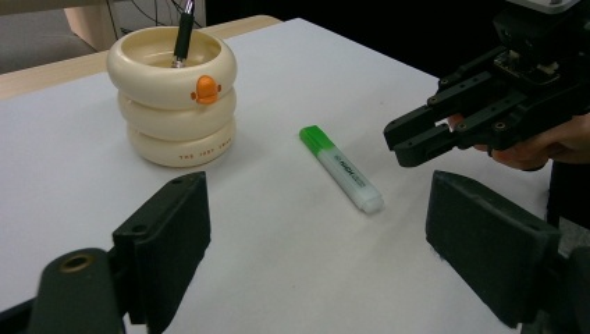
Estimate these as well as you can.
In reality, the green-capped highlighter is 2.4 centimetres wide.
A straight line from the green-capped highlighter located at (341, 169) to the dark pen located at (184, 32) would be 18.4 centimetres long.
Of the green-capped highlighter and the dark pen, the lower depth value goes to the dark pen.
